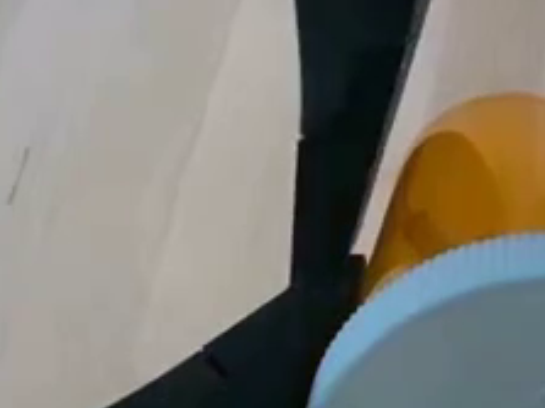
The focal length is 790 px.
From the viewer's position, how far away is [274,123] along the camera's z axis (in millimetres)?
349

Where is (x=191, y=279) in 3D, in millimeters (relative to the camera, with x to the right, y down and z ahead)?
(-30, 30, 333)

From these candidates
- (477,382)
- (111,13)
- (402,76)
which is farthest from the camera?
(111,13)

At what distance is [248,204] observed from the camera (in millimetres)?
339

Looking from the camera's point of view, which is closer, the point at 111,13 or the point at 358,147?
the point at 358,147

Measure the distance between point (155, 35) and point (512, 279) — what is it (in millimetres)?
326

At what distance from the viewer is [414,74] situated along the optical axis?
0.347 meters

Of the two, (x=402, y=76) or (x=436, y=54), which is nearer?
(x=402, y=76)

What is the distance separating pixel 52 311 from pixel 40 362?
2.0cm

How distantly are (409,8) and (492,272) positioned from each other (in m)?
0.048

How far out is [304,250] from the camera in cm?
12.4

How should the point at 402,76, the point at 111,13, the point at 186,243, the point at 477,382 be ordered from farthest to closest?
the point at 111,13 → the point at 186,243 → the point at 402,76 → the point at 477,382

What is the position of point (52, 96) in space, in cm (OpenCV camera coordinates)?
(-9.2, -4.7, 36.6)

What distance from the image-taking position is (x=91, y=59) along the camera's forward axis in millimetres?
369

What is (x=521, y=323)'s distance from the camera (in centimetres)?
6.3

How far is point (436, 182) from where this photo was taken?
96mm

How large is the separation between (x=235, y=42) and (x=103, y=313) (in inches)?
5.05

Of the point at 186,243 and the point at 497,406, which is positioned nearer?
the point at 497,406

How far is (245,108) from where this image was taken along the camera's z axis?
35.3 centimetres

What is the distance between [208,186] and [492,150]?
254mm

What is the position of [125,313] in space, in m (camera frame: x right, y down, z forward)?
(-0.055, 0.043, 0.332)

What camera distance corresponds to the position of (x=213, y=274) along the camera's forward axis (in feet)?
1.088
